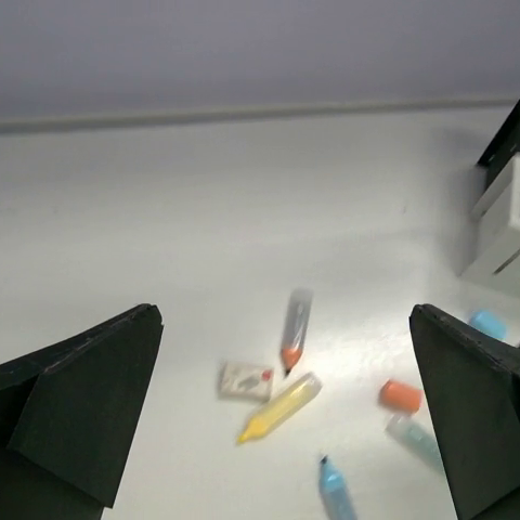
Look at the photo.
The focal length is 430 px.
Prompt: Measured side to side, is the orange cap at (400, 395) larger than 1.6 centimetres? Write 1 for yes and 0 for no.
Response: 1

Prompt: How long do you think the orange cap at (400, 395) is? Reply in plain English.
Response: Looks like 4.4 centimetres.

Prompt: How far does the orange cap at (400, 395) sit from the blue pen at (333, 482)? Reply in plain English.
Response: approx 11.2 centimetres

